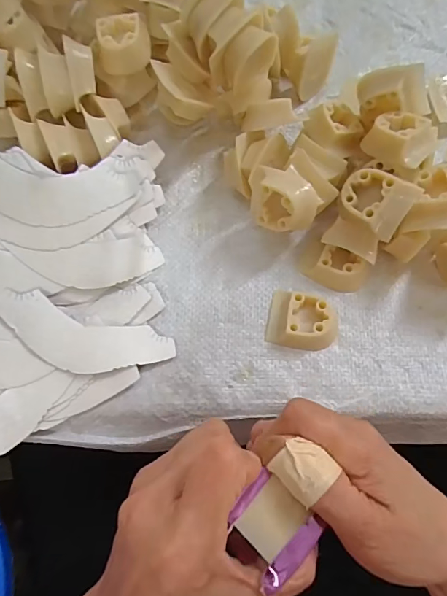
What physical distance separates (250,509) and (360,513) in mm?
46

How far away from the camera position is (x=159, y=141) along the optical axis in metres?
0.33

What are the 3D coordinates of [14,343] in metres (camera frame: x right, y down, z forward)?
(-0.135, 0.030, 0.265)

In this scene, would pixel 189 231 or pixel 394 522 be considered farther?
pixel 189 231

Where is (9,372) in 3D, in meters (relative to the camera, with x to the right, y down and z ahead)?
(-0.135, 0.047, 0.259)

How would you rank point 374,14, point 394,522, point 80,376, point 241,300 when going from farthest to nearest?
point 374,14 → point 241,300 → point 80,376 → point 394,522

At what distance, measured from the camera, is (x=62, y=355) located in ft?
0.86

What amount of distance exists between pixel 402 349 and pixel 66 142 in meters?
0.27

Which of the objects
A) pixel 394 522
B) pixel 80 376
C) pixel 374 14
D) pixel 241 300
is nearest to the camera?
pixel 394 522

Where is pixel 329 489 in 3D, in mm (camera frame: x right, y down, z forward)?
(44, 80, 170)

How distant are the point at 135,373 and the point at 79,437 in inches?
2.25

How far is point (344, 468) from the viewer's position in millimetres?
177

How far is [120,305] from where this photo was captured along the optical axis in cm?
27.9

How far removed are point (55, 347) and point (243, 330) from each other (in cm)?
12.4

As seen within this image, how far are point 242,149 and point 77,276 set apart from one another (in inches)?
5.65

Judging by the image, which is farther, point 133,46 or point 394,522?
point 133,46

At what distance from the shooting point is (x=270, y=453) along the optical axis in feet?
0.59

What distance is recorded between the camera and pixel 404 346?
279mm

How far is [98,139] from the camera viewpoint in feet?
0.93

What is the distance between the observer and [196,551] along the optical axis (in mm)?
147

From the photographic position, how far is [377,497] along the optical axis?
0.17 m

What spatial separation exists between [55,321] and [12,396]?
53 millimetres
